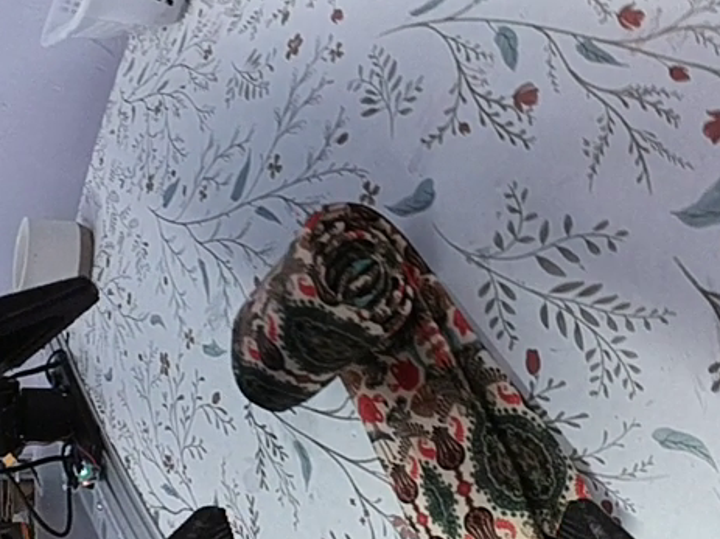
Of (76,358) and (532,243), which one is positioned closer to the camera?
(532,243)

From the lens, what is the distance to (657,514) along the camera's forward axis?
0.466 feet

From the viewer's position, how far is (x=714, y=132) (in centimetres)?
14.2

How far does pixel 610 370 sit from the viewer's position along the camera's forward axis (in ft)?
0.530

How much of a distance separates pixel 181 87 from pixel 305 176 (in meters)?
0.218

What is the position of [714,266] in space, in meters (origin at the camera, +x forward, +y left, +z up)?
(0.140, -0.110, 0.000)

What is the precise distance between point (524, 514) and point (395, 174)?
0.154 m

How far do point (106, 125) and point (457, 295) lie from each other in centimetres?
54.2

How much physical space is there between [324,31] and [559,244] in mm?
196

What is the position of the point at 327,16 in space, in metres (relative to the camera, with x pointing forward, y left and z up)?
(0.291, 0.021, 0.150)

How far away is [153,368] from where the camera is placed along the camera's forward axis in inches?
15.79

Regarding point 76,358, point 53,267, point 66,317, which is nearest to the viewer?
point 66,317

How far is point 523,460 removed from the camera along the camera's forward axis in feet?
0.574

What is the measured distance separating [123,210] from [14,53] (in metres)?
0.310

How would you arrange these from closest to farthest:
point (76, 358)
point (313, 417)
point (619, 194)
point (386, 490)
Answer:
1. point (619, 194)
2. point (386, 490)
3. point (313, 417)
4. point (76, 358)

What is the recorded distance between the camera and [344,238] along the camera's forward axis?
20.3cm

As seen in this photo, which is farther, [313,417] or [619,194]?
[313,417]

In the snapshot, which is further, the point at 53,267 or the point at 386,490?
the point at 53,267

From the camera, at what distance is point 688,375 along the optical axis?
0.468 ft

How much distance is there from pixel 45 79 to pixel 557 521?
2.395ft

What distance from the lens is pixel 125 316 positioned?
1.501 ft

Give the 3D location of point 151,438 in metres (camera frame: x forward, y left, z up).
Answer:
(0.396, 0.170, -0.138)

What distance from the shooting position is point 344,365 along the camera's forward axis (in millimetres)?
192
